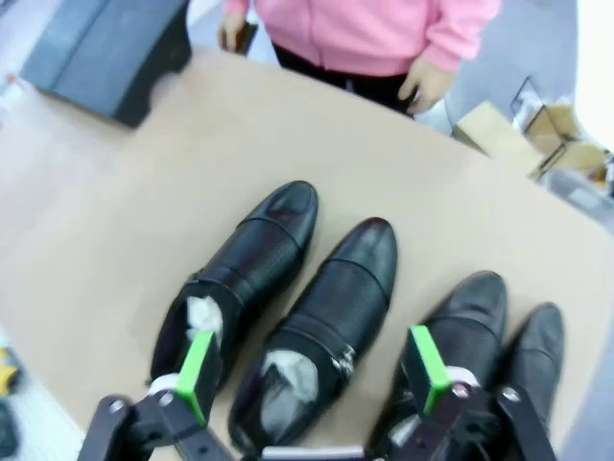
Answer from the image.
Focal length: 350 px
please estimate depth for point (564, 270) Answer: 13.8 inches
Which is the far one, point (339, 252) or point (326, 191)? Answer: Point (326, 191)
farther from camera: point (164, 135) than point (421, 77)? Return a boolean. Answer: False
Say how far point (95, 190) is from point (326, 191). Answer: 13.7 inches
